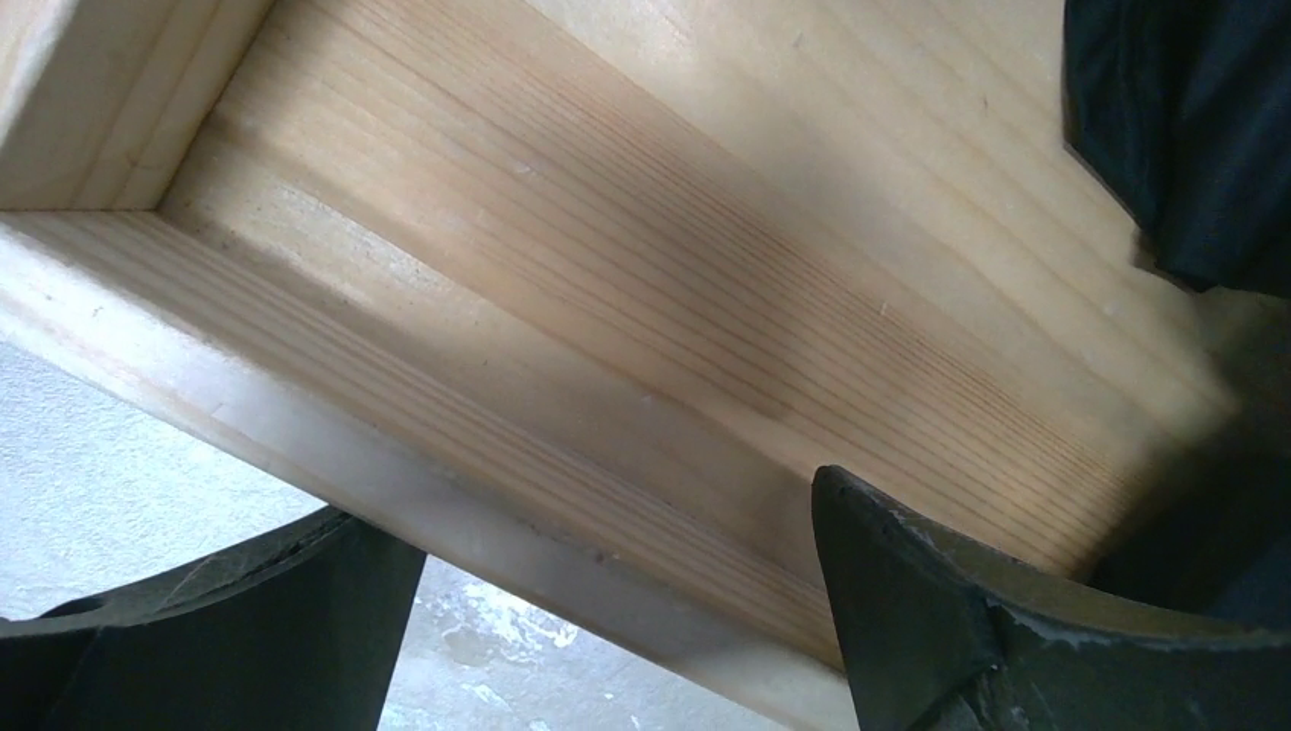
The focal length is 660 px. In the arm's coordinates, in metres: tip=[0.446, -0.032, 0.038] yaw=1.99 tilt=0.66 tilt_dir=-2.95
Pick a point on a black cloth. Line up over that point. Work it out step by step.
Black cloth: pixel (1176, 72)
Spot straight below the gripper: (621, 482)
Gap right in the image ~ 0.136 m
Gap up in the image ~ 0.095 m
Image right, in the arm's axes = (cos(yaw), sin(yaw)) = (cos(1.99), sin(1.99)) = (-0.407, 0.913)
Image up, in the arm's axes = (-sin(yaw), cos(yaw)) = (-0.913, -0.407)
Move = gap right * image right + gap up * image up = 0.136 * (-0.407, 0.913) + 0.095 * (-0.913, -0.407) = (-0.142, 0.086) m
New position = tip + move = (0.446, -0.032) + (-0.142, 0.086) = (0.304, 0.054) m
Length of the move = sqrt((-0.142)**2 + 0.086**2) = 0.166 m
Lined up before moving (within 0.02 m)? 0.166 >= 0.02, so no
